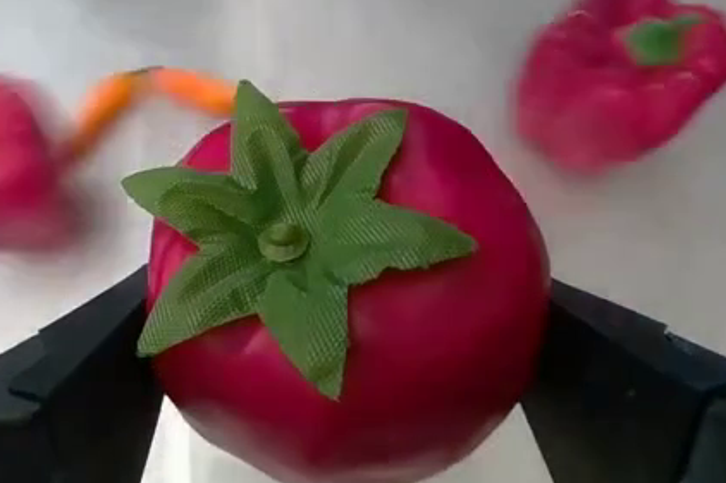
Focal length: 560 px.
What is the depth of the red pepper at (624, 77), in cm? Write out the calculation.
Physical size ≈ 5.8 cm
Opposite edges: (564, 17), (678, 131)
Size in the image = √((678 − 564)² + (131 − 17)²) = 161 px
Distance from the camera = focal length × physical size ÷ size in the image = 560 × 5.8 ÷ 161 = 20.2 cm
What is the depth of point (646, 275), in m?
0.235
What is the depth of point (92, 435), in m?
0.069
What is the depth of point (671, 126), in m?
0.195
